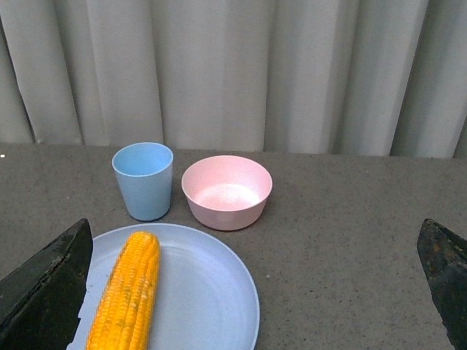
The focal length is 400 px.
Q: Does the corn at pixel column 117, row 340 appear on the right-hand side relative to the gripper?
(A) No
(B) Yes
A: (A) No
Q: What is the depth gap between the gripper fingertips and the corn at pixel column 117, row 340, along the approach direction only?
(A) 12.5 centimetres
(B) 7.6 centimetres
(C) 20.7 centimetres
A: (A) 12.5 centimetres
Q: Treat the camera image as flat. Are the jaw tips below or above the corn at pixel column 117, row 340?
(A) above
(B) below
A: (A) above
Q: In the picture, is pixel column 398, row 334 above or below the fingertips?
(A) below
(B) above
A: (A) below
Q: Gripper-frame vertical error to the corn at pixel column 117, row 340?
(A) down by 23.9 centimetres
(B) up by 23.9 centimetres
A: (A) down by 23.9 centimetres
